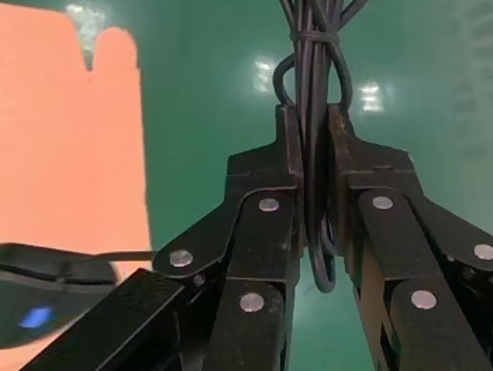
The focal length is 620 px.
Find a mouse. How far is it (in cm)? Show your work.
Location: (4, 296)
Endpoints: (33, 246), (33, 342)
Size in pixels = 342 − 246 = 96 px
Real size ≈ 7.2 cm
Depth = focal length × real size / size in pixels = 620 × 7.2 / 96 = 46.5 cm
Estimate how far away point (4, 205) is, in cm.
46.8
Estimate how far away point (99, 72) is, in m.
0.56
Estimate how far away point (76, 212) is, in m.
0.52
